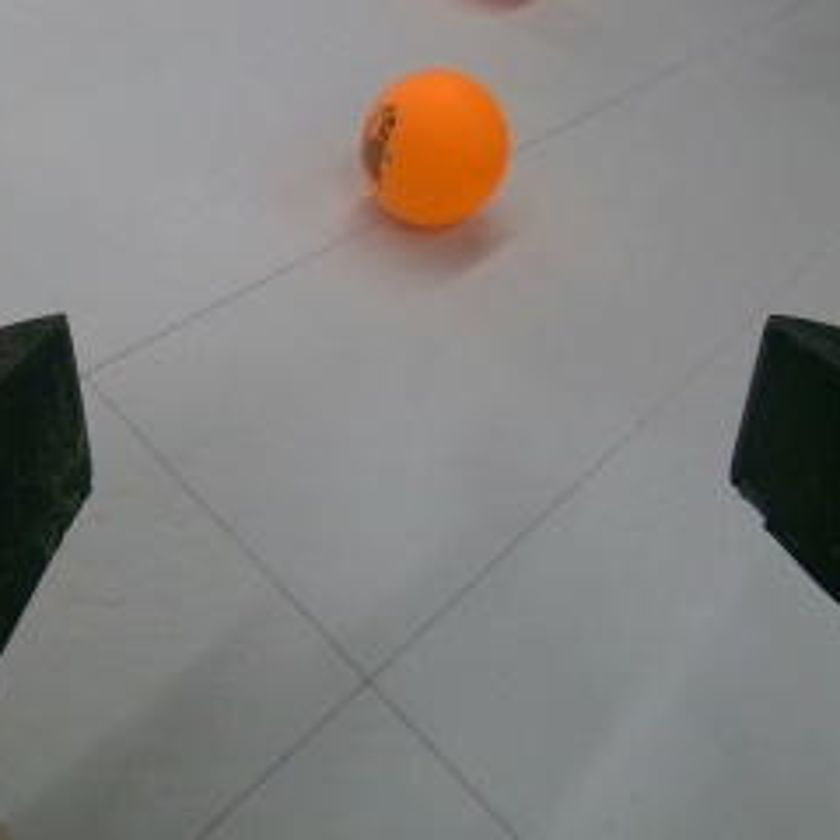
[request] How wide does the hand have to open to take the orange ball located at (x=432, y=141)? Answer in millimeters.
[reply] 38 millimetres
[request] Distance of the orange ball located at (x=432, y=141) from the lens? Answer in millimeters.
[reply] 188 millimetres
